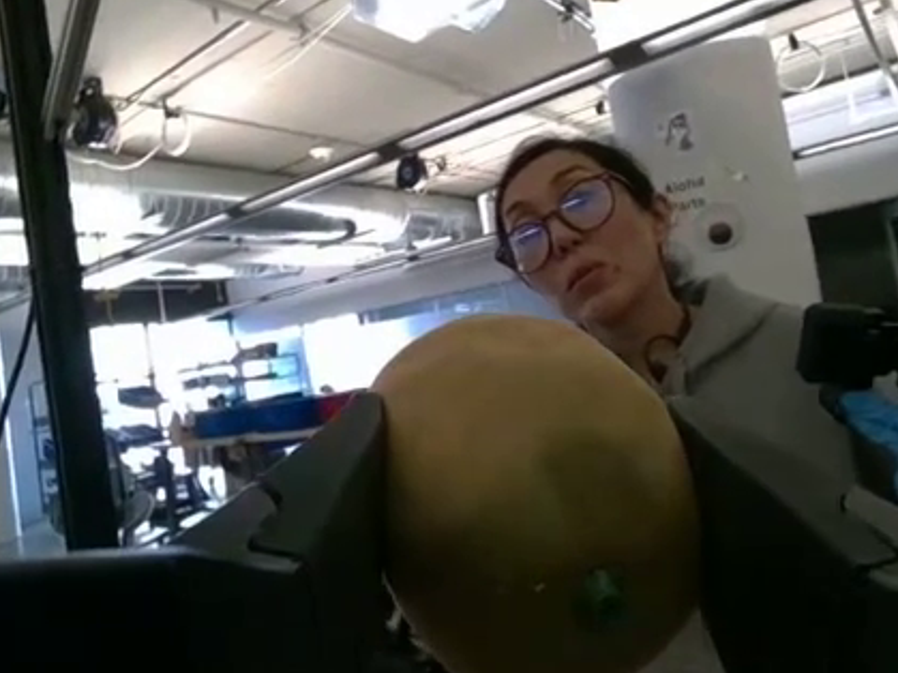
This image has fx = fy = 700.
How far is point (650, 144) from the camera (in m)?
2.780
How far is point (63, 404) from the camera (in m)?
0.634
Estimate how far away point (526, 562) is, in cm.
8.2
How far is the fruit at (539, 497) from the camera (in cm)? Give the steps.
Real size ≈ 3.9 cm
Edge pixels: (388, 508), (692, 487)
Size in pixels = sqrt((692 - 388)^2 + (508 - 487)^2) = 305 px
Distance = focal length * real size / size in pixels = 700 * 3.9 / 305 = 9.0 cm
